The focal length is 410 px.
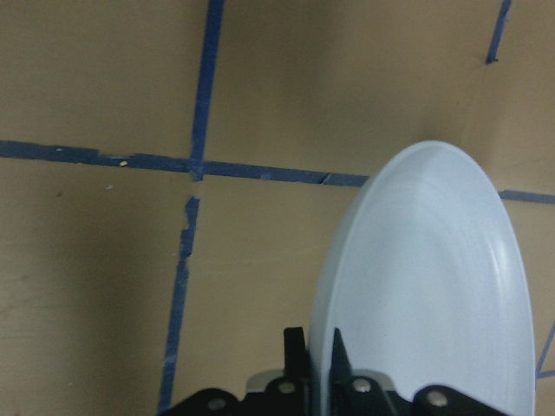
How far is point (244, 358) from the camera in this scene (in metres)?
0.371

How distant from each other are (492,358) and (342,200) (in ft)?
0.542

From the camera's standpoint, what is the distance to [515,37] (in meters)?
0.363

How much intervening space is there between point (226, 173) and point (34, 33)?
146mm

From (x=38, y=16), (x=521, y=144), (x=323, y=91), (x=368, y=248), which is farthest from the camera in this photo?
(x=521, y=144)

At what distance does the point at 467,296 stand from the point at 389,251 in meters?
0.070

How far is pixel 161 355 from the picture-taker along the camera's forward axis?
1.104 ft

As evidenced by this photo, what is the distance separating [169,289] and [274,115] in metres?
0.158

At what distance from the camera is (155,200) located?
293 mm

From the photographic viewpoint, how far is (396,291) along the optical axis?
21.2cm

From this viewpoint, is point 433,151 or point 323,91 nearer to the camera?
point 433,151

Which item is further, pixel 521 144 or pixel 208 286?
pixel 521 144

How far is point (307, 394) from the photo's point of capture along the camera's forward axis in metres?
0.116

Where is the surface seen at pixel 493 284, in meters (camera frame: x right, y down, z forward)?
(0.127, 0.047, 0.246)

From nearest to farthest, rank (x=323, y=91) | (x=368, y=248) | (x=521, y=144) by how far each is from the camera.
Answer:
(x=368, y=248) < (x=323, y=91) < (x=521, y=144)

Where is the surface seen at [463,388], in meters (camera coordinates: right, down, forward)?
(0.103, 0.105, 0.233)

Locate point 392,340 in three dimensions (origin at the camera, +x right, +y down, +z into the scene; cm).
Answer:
(5.5, 6.8, 20.6)

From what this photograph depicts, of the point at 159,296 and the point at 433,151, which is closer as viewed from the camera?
the point at 433,151

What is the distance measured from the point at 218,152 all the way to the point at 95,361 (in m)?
0.190

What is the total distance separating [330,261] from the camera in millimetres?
180

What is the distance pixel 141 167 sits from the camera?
282 mm

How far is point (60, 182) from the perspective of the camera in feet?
0.871

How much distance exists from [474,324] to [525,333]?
39mm
